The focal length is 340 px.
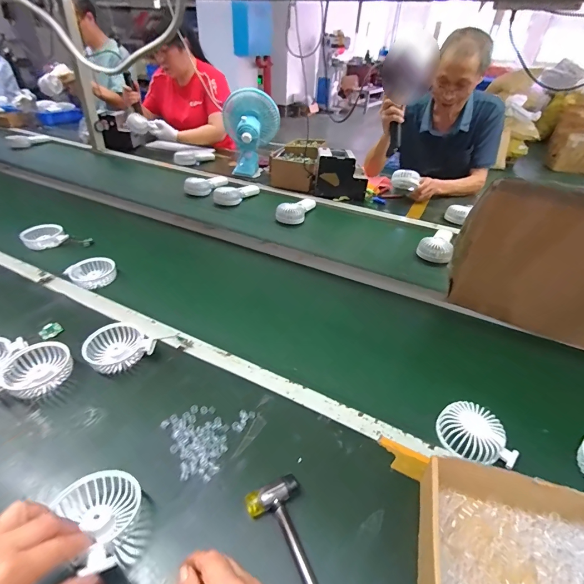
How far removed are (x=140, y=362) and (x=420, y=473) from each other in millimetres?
443

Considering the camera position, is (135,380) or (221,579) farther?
(135,380)

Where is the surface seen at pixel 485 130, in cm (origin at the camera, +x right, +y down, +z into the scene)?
(71.5, -59.6, 126.7)

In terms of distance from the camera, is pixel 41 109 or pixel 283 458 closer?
pixel 283 458

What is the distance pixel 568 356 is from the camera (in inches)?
26.30

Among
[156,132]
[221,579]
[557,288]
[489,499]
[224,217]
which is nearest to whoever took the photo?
[221,579]

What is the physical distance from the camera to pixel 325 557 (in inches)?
14.78

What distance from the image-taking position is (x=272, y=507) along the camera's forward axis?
0.389m

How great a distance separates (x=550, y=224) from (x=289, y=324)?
2.027 ft

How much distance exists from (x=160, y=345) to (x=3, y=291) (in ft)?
1.303

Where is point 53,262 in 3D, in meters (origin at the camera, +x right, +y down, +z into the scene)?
(-0.758, -0.095, 1.092)

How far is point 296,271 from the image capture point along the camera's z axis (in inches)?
36.12

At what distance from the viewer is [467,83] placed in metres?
1.128

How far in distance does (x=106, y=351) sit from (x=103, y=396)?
85mm

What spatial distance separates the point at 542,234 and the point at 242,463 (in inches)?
21.86

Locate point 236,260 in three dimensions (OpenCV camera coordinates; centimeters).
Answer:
(-16.3, -9.4, 101.4)

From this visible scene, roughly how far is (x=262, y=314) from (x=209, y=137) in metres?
1.124

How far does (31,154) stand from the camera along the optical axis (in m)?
1.647

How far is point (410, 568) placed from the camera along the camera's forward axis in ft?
1.197

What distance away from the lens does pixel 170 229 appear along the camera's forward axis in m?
1.111

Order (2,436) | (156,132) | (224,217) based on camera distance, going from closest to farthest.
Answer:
(2,436) → (224,217) → (156,132)

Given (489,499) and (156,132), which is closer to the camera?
(489,499)

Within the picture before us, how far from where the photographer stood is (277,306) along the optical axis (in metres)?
0.963
